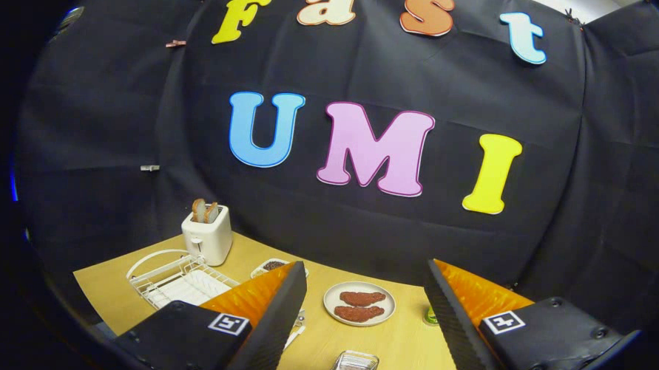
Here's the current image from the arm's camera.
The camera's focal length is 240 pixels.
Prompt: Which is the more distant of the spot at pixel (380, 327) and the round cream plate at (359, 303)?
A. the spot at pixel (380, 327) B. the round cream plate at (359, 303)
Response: B.

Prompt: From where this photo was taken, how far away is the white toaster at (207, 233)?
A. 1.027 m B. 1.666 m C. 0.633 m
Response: C.

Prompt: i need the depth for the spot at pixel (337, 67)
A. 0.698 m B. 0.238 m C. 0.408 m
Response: A.

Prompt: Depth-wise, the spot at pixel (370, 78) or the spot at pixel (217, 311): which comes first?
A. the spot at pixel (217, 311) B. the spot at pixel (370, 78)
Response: A.

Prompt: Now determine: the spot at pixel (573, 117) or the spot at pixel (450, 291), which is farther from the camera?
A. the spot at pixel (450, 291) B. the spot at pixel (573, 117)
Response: B.

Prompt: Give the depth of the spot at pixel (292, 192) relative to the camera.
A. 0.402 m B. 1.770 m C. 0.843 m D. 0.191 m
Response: C.

